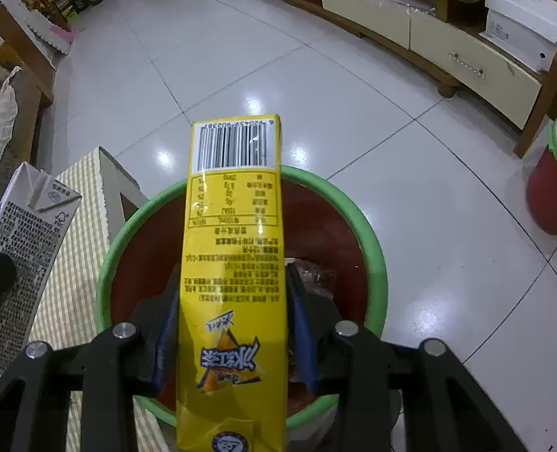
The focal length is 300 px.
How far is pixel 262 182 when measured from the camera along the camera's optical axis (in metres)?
0.105

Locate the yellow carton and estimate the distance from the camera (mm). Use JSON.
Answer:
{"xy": [232, 271], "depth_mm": 96}

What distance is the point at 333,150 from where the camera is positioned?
0.844 m

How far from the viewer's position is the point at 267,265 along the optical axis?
3.84 inches

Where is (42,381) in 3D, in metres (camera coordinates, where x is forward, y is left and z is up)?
(0.048, 0.053, -0.039)

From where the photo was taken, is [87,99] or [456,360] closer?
[456,360]

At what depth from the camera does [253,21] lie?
1.285 m

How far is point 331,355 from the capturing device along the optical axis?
7.6cm

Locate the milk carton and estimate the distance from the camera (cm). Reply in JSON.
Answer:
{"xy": [22, 261], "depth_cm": 10.0}

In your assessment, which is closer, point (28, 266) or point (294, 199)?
point (28, 266)

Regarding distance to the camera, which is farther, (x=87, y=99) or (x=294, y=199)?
(x=87, y=99)

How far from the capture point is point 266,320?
0.092 metres

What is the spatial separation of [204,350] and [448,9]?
0.965 metres

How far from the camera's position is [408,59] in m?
0.875

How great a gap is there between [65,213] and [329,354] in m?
0.129

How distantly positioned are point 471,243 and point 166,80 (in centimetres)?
134.8

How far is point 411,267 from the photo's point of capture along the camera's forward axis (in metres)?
0.662

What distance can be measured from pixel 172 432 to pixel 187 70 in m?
1.369

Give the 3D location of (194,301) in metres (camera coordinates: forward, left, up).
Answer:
(0.093, 0.026, -0.025)

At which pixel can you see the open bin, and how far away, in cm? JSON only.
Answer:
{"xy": [373, 281], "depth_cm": 20.0}
